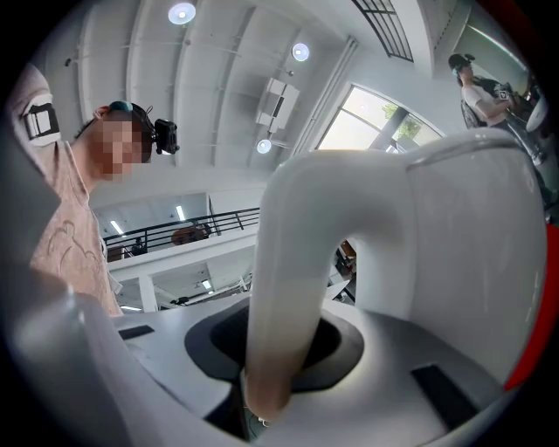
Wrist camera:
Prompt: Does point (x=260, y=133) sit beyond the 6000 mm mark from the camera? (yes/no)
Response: no

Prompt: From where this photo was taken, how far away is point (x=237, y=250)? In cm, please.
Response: 287.0 cm

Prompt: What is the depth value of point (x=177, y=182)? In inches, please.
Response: 130.2 in

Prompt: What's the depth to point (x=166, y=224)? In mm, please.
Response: 2755 mm

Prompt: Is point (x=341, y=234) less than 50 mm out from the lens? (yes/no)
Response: no

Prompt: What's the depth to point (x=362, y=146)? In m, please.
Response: 2.680 m

